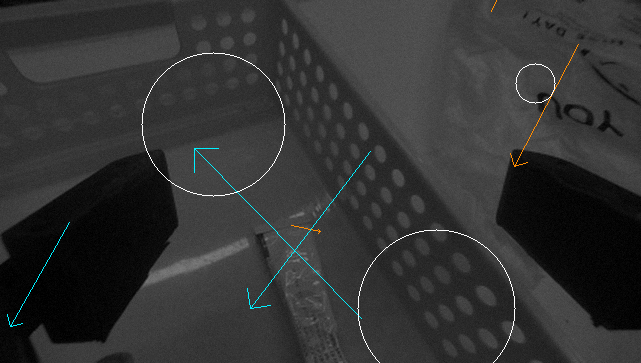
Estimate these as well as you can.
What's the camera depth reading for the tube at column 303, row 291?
Roughly 173 mm
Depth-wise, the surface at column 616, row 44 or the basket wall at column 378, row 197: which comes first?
The basket wall at column 378, row 197
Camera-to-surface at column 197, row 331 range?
Roughly 166 mm
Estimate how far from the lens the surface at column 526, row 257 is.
Roughly 216 mm
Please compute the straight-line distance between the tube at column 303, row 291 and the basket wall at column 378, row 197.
Roughly 63 mm
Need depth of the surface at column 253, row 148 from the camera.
Roughly 229 mm
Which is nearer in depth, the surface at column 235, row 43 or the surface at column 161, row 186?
The surface at column 161, row 186
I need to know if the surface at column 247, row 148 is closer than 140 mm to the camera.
No
